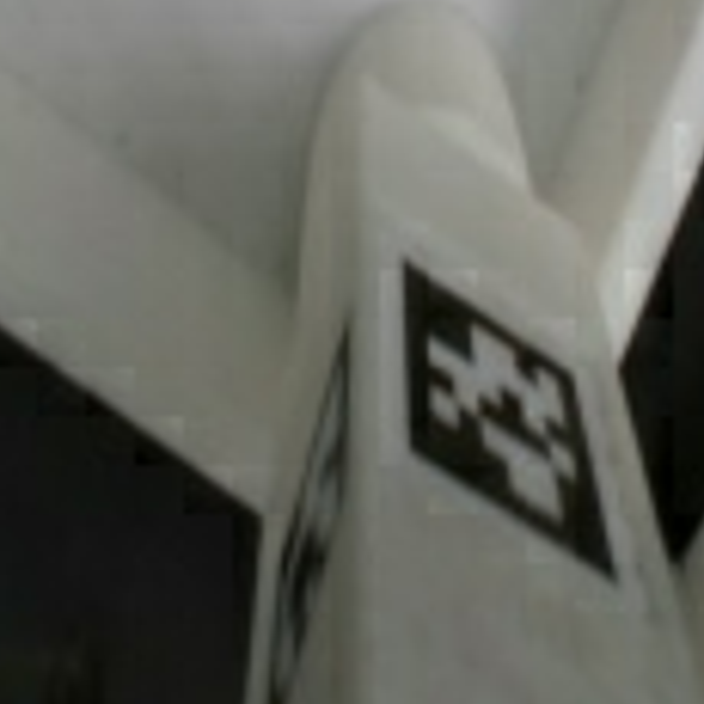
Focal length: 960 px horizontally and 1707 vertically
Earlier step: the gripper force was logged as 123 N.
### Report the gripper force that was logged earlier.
123 N

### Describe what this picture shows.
A blurry close-up shows a pale post-like piece with black-and-white square-patterned markers on its faces, pale bars on either side, and dark areas behind.

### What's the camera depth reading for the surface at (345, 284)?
0.099 meters

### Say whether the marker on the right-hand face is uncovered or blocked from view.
The marker is uncovered and in plain view.

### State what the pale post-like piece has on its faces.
Black-and-white patterned markers are on the faces of the pale piece.

